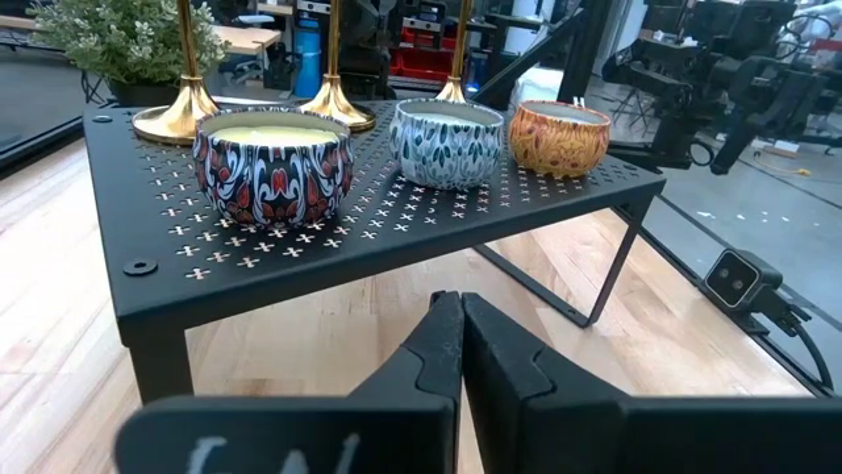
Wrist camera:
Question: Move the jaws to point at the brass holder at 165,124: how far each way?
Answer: 6.1 inches to the left, 1.4 inches up

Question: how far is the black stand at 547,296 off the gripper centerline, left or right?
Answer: 4.0 inches to the right

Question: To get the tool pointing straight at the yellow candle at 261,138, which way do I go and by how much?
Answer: 2.8 inches to the left, 1.5 inches up

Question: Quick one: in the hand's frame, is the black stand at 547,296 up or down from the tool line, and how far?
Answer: 4.9 inches down

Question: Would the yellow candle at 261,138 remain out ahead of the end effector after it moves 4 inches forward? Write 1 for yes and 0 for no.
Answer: 0

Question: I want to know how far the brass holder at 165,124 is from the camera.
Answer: 9.3 inches

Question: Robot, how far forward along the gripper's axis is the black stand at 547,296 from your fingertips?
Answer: 10.0 inches

